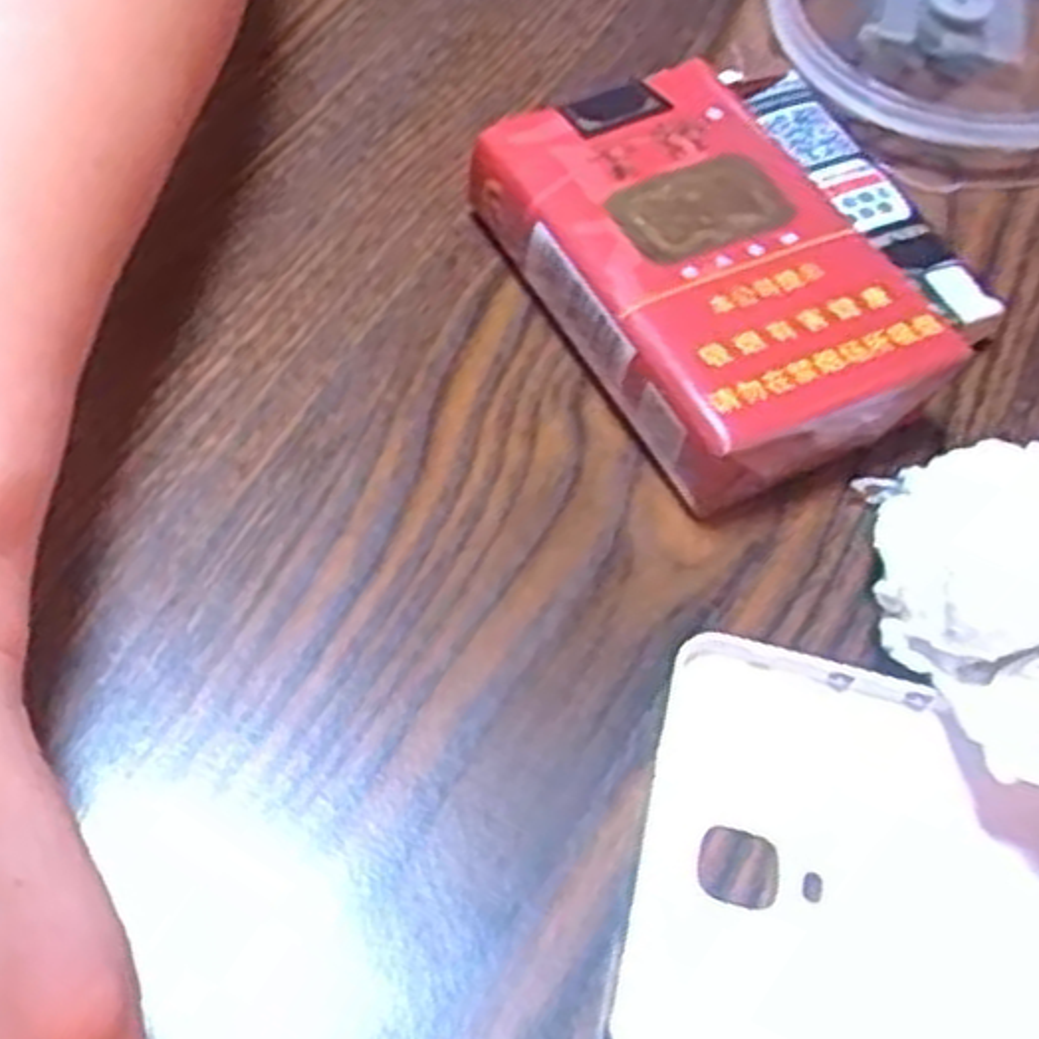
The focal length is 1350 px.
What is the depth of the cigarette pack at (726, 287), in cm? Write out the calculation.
Edges: (599, 91), (860, 448)
Physical span: about 8.4 cm
Apparent span = sqrt((860 - 599)^2 + (448 - 91)^2) = 442 px
Distance from the camera = focal length * physical span / apparent span = 1350 * 8.4 / 442 = 25.7 cm
